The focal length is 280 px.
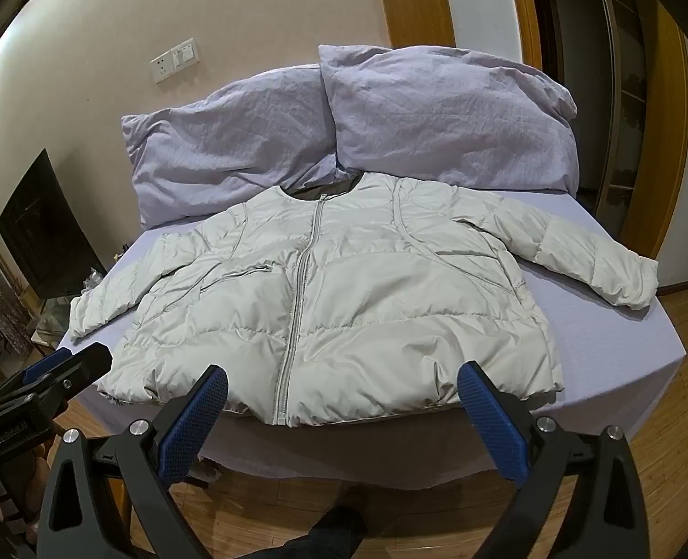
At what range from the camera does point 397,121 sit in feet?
1.634

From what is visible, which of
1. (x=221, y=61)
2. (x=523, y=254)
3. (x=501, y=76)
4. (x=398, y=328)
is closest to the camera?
(x=398, y=328)

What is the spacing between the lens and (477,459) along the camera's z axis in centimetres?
24.5

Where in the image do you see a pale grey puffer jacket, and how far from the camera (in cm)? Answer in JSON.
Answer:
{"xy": [343, 308], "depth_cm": 30.2}

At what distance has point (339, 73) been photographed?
1.608 feet

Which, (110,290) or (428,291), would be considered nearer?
(428,291)

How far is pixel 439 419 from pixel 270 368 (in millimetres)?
170

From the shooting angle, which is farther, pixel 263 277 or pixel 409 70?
pixel 409 70

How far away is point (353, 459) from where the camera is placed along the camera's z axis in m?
0.263

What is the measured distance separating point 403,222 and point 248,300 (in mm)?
261

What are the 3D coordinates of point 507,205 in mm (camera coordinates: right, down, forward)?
(283, -130, 421)

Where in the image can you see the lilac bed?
[620, 336]

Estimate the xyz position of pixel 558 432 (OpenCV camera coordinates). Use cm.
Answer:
(6.2, 4.4, 5.6)

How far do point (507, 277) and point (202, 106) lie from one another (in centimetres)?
73.9

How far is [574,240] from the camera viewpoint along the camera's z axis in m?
0.342

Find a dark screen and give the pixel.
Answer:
(44,226)

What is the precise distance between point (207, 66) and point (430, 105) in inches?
23.24

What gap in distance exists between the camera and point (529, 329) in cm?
25.0

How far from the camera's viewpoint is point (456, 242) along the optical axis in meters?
0.360

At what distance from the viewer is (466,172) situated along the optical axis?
52.1 cm
